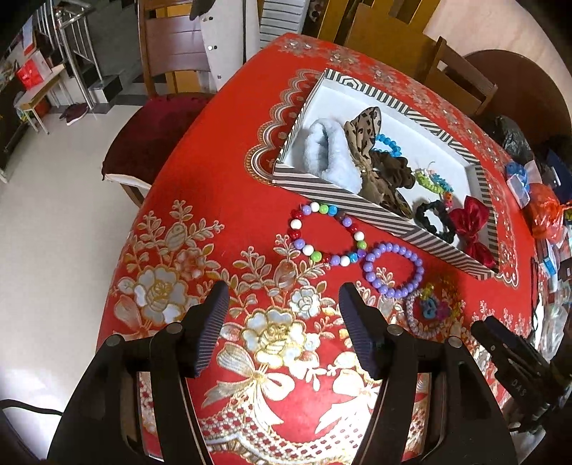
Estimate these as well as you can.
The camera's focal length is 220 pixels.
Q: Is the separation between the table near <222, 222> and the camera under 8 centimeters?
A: no
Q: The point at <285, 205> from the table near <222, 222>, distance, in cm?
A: about 6 centimeters
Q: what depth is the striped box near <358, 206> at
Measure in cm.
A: about 19 centimeters
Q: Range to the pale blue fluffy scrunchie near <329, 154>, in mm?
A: about 186 millimeters
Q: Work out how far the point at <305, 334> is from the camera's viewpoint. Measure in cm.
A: about 17 centimeters
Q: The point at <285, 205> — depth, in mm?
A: about 208 millimeters
